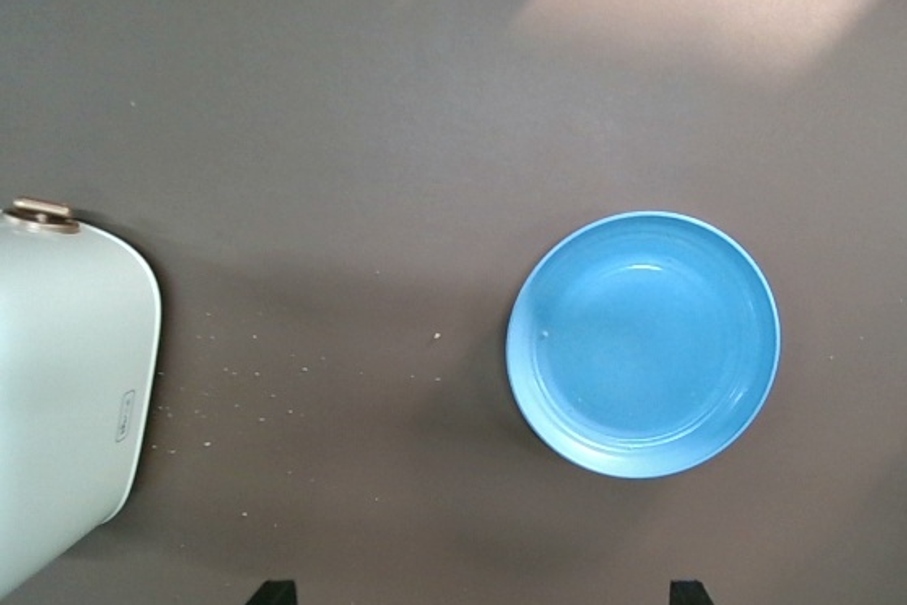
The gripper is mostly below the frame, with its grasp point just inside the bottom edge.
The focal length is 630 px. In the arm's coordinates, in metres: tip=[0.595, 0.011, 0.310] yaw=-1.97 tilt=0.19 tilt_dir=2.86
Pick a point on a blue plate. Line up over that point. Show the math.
Blue plate: at (644, 335)
Going straight down, the gripper lands at: (500, 323)
Gap right in the picture ≈ 0.107 m
Gap up in the picture ≈ -0.011 m
Picture right, in the arm's axes = (cos(yaw), sin(yaw)) = (cos(-1.97), sin(-1.97)) = (-0.389, -0.921)
Picture up, in the arm's axes = (-sin(yaw), cos(yaw)) = (0.921, -0.389)
Move = gap right × picture right + gap up × picture up = 0.107 × (-0.389, -0.921) + (-0.011) × (0.921, -0.389) = (-0.052, -0.094) m
Goal = tip + move = (0.595, 0.011) + (-0.052, -0.094) = (0.543, -0.083) m
Length of the move = √((-0.052)² + (-0.094)²) = 0.107 m
Lined up before the move (within 0.02 m)? 0.107 ≥ 0.02, so no
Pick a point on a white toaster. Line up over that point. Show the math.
White toaster: at (77, 290)
Going straight down, the gripper lands at: (500, 323)
Gap right in the picture ≈ -0.242 m
Gap up in the picture ≈ 0.048 m
Picture right, in the arm's axes = (cos(yaw), sin(yaw)) = (cos(-1.97), sin(-1.97)) = (-0.389, -0.921)
Picture up, in the arm's axes = (-sin(yaw), cos(yaw)) = (0.921, -0.389)
Move = gap right × picture right + gap up × picture up = -0.242 × (-0.389, -0.921) + 0.048 × (0.921, -0.389) = (0.138, 0.204) m
Goal = tip + move = (0.595, 0.011) + (0.138, 0.204) = (0.733, 0.215) m
Length of the move = √(0.138² + 0.204²) = 0.246 m
Lined up before the move (within 0.02 m)? 0.246 ≥ 0.02, so no
